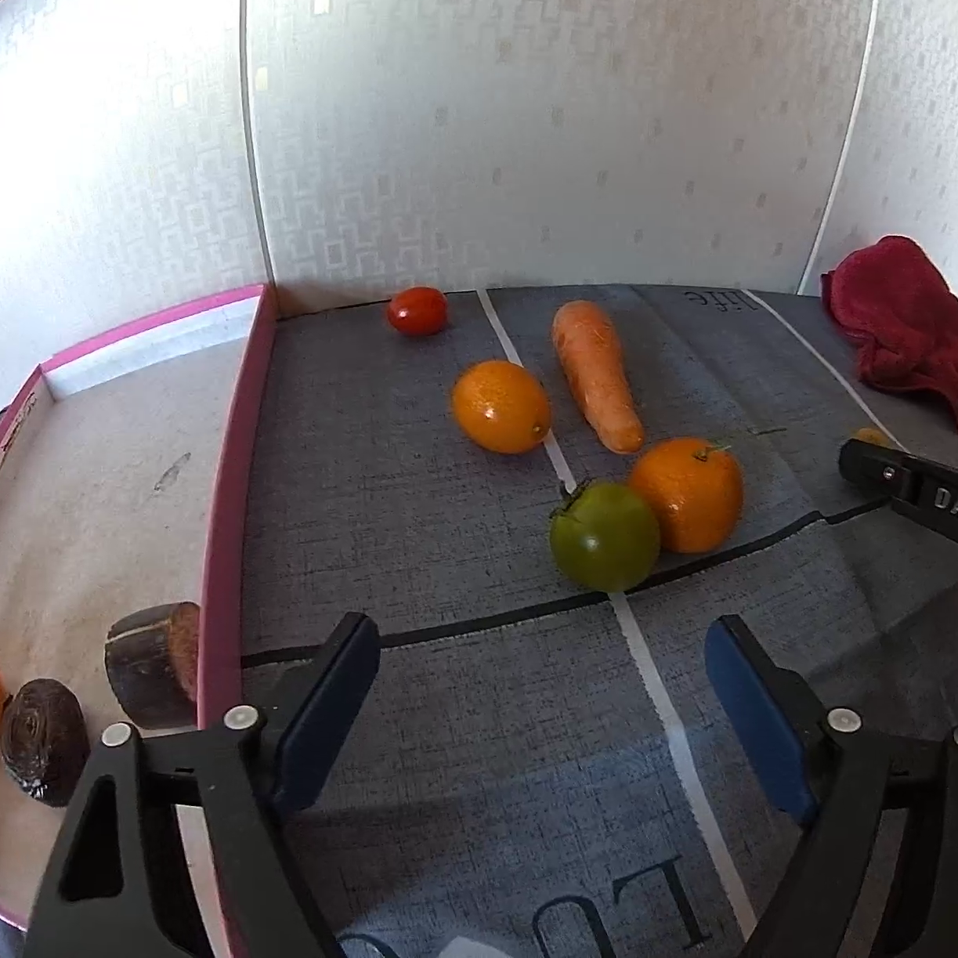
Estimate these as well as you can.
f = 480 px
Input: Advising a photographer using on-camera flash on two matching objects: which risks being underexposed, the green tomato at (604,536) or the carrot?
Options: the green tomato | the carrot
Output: the carrot
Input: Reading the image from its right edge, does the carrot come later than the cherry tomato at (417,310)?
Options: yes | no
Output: no
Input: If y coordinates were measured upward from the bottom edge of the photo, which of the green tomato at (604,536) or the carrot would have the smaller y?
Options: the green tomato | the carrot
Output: the green tomato
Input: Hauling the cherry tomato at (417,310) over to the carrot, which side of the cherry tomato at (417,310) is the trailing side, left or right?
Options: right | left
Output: left
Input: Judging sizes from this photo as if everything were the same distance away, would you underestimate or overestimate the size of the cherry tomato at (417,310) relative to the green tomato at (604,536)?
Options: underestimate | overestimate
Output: underestimate
